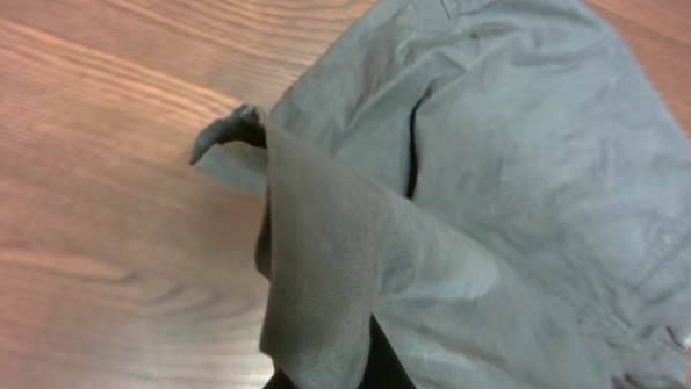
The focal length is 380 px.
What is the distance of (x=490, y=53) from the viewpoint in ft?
1.127

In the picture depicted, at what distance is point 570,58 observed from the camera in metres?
0.359

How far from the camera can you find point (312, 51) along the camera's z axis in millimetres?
326

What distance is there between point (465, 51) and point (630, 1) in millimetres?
209

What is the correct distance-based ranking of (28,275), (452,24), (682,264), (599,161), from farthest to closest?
1. (682,264)
2. (599,161)
3. (452,24)
4. (28,275)

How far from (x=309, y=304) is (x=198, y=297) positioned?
268 mm

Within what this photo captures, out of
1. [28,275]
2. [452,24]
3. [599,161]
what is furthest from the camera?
[599,161]

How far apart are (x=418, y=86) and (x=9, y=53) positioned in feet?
1.058

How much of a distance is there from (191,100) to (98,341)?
0.209 m

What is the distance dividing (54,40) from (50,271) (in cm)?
18.0

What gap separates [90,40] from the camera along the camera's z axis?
0.956 ft

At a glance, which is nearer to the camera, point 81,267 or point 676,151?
point 81,267

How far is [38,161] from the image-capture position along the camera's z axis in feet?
0.945

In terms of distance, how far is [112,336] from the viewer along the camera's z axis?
0.303m

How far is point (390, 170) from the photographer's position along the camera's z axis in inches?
12.92

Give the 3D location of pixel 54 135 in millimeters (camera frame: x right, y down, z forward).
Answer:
(-227, -46, 289)

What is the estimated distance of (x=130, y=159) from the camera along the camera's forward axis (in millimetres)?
301

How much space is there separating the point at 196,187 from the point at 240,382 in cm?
17.2

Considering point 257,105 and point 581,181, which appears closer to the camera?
point 257,105

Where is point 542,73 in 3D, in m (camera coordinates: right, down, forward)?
(0.187, -0.114, 0.354)

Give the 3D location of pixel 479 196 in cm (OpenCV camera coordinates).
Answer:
(12.1, 0.2, 34.3)

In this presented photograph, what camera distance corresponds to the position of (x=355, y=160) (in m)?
0.318

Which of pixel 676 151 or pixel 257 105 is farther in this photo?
pixel 676 151
